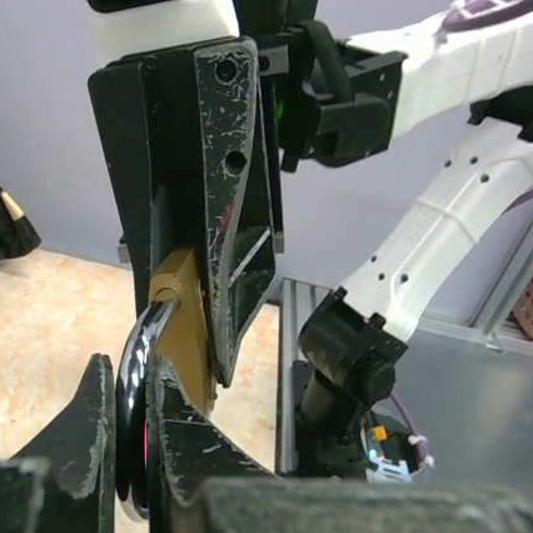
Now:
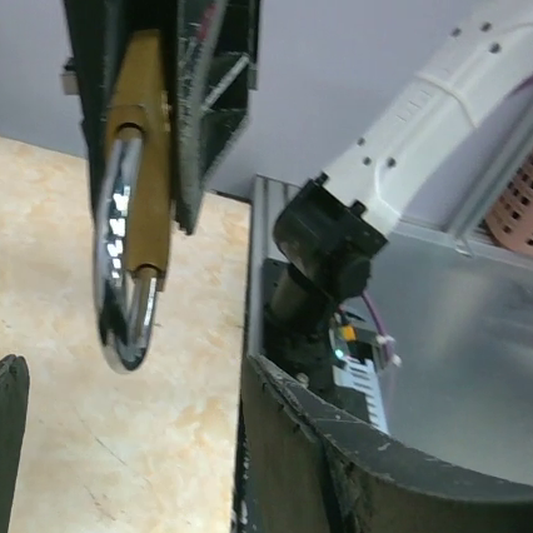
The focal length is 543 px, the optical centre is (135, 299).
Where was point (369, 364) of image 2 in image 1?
[403, 465]
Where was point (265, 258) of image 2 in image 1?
[295, 360]
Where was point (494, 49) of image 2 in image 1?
[484, 179]
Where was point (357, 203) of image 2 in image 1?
[375, 315]
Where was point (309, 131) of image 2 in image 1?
[331, 238]
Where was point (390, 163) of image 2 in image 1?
[403, 278]
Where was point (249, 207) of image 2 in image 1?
[278, 309]
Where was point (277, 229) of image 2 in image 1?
[302, 340]
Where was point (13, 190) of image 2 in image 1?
[58, 301]
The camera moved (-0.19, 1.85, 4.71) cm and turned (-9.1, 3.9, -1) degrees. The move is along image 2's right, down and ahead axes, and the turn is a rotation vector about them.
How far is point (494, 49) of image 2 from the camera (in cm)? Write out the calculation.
In image 1: (484, 179)
Lens distortion: too large to triangulate
Depth ≈ 39.6 cm
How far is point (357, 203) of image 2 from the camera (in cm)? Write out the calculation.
In image 1: (375, 315)
Lens distortion: small
Corrected for the turn = (375, 315) rotated by (9.1, -3.9, 1) degrees = (334, 233)
Disparity in y = 233 - 203 = 30 px
Pixels from centre = 233 - 299 = -66 px
Depth = (focal length · move down - pixels from centre · move ahead) / disparity = (543 · 1.85 - (-66) · 4.71) / 30 = (1004.55 - (-310.86)) / 30 = 1315.41 / 30 = 43.8 cm
